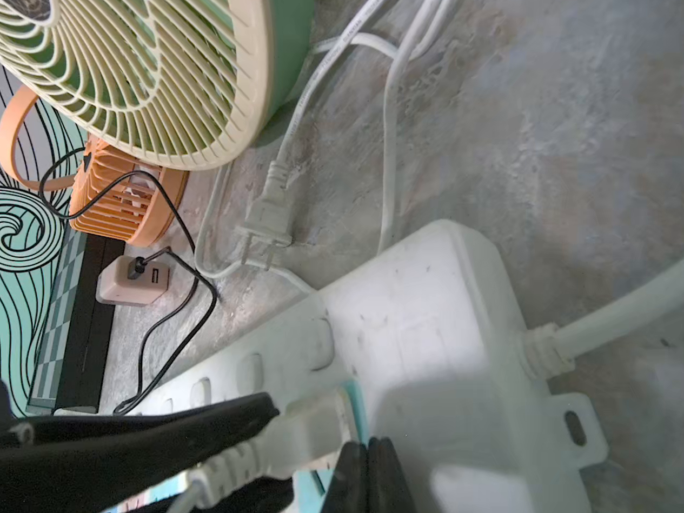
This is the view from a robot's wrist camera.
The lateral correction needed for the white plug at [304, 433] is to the left.
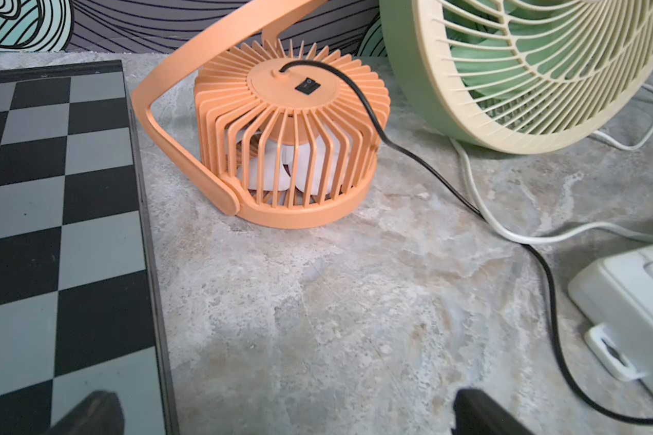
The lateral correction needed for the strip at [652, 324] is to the right.
